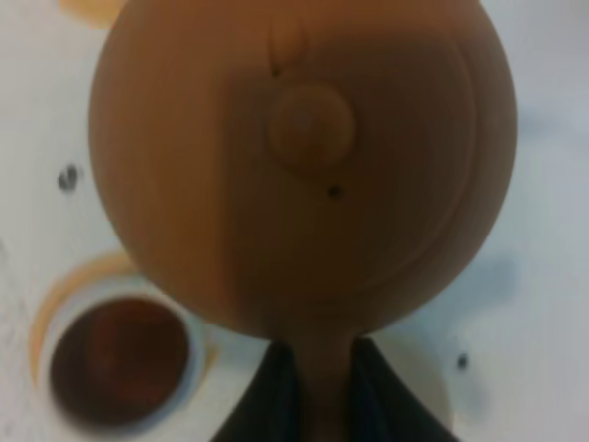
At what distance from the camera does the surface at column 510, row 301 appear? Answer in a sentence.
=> It's roughly 31.6 cm from the lens.
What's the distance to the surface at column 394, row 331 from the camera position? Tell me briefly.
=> Somewhere near 28.4 cm.
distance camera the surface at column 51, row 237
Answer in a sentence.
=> The surface at column 51, row 237 sits about 22.3 cm away.
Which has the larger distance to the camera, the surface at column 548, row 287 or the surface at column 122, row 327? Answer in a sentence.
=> The surface at column 548, row 287 lies farther out.
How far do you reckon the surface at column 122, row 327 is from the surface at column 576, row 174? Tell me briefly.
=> approx 27.3 cm
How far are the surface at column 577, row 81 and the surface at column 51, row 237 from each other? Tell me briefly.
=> roughly 30.5 cm
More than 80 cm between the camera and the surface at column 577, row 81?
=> no
